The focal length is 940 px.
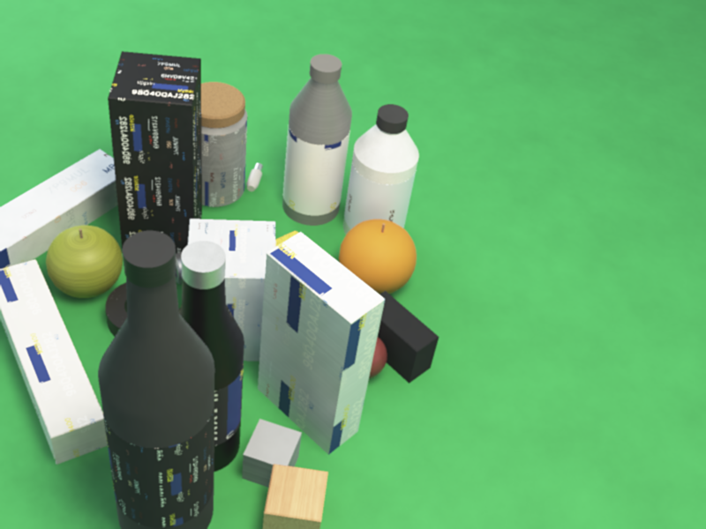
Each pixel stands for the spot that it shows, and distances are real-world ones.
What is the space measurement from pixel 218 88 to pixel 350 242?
209 mm

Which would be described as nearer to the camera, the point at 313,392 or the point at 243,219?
the point at 313,392

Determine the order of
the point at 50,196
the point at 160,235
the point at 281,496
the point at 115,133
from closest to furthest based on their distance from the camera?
1. the point at 160,235
2. the point at 281,496
3. the point at 115,133
4. the point at 50,196

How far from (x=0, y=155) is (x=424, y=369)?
0.52 metres

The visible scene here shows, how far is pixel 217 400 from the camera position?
2.337 ft

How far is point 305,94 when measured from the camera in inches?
35.64

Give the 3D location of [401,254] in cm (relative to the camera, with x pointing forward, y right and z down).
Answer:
(90.0, 4.6, -1.0)

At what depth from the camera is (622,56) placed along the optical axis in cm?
130.2

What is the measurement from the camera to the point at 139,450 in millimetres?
626

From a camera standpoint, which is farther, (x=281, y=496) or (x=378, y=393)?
(x=378, y=393)

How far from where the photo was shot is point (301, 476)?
74.1 centimetres

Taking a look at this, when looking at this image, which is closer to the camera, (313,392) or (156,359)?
(156,359)

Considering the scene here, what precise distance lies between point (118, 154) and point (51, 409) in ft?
0.77

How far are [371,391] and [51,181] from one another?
39.2 centimetres

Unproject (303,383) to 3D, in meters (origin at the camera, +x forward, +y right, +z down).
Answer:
(0.779, -0.041, 0.099)

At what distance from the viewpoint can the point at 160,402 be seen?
59.4 centimetres

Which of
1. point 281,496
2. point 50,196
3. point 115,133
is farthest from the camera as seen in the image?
point 50,196

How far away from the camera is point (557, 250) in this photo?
1.02 metres

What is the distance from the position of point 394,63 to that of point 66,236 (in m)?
0.54

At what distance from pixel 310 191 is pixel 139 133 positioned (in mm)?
204

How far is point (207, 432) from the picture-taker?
25.64 inches

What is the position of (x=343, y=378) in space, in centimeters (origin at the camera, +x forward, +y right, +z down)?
(73.2, -0.7, 8.9)

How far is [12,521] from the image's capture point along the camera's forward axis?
0.73m
